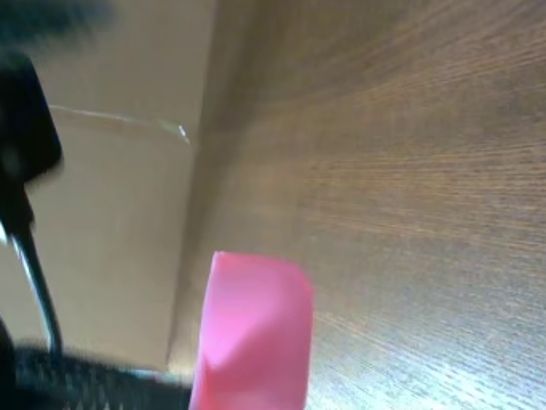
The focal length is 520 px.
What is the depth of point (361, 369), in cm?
32.8
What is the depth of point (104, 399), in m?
0.142
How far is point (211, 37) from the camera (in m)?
0.825
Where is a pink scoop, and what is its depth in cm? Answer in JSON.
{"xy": [251, 382], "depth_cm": 10.6}
